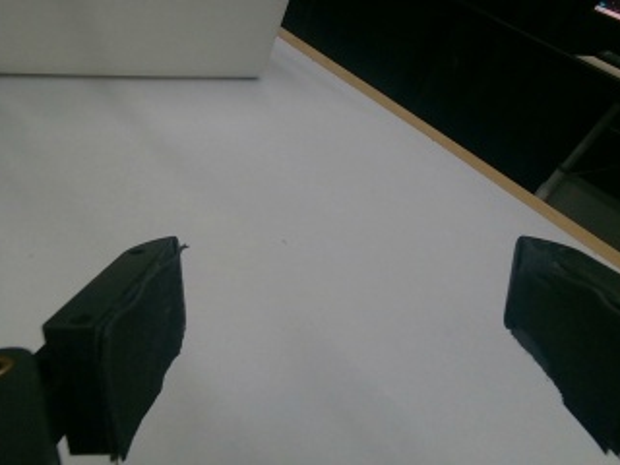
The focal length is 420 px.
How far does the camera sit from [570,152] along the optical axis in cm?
160.6

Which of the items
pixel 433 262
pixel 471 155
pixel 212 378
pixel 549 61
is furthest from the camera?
pixel 549 61

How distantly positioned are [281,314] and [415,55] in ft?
4.911

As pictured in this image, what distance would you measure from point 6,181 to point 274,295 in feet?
0.508

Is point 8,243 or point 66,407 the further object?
point 8,243

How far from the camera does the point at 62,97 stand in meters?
0.297

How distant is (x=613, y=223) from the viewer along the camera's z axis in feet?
5.014

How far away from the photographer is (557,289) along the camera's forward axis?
80mm

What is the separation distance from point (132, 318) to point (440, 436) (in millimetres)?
176

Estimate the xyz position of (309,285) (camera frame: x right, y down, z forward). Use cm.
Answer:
(-0.1, 3.0, 24.1)

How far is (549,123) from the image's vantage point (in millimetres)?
1713

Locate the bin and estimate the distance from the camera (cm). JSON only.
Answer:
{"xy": [99, 39], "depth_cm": 31.2}

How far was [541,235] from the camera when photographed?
1.289 feet

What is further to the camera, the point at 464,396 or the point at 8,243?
the point at 464,396

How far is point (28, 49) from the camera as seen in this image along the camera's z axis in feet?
0.947

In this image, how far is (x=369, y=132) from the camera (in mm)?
437

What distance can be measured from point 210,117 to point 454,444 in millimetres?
289

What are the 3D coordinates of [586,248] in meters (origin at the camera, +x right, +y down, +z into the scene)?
(0.275, 0.016, 0.419)
